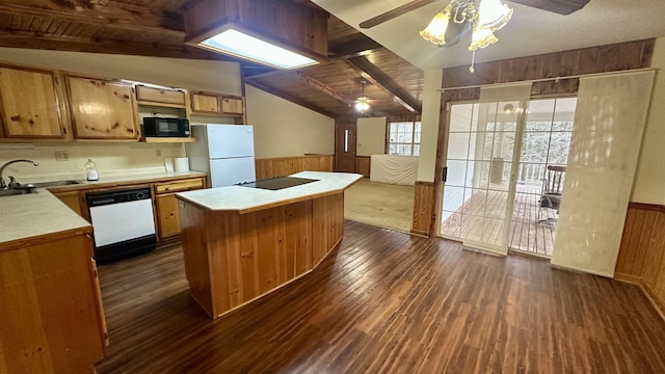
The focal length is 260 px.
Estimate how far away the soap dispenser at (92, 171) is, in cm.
307.8
